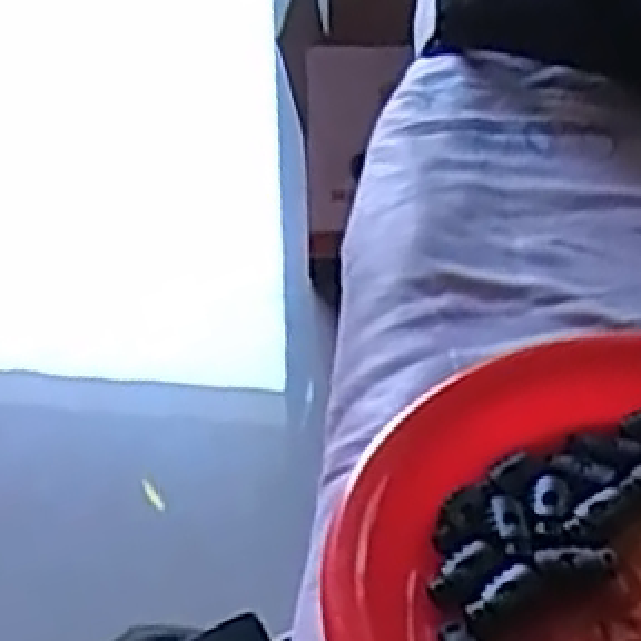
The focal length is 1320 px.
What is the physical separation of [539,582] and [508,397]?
0.086 m

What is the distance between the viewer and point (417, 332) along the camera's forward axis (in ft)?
1.930

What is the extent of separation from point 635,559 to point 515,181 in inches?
9.71

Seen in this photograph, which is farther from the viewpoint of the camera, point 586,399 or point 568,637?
point 586,399

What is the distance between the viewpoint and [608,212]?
65.5 centimetres

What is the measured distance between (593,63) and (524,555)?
14.46 inches

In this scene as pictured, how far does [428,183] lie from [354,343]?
0.119 m

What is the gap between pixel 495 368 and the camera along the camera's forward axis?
54.1cm

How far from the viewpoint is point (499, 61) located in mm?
755

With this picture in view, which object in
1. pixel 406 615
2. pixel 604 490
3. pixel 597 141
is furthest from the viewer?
pixel 597 141

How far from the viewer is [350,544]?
465 millimetres

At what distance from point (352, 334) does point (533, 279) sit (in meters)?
0.089

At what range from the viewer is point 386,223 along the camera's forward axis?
0.645m

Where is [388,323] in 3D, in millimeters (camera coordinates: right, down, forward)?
(30, 1, 592)

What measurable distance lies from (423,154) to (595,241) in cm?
10.8

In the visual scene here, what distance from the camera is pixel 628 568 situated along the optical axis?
1.581 feet

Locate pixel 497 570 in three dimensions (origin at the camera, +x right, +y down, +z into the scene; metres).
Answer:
(0.062, 0.087, 0.475)

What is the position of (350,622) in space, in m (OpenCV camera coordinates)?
(0.010, 0.098, 0.442)

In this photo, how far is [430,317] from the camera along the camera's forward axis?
0.594m

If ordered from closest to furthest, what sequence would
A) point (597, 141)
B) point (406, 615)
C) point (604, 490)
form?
point (406, 615) < point (604, 490) < point (597, 141)

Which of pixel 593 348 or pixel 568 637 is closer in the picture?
pixel 568 637

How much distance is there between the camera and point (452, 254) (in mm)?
624
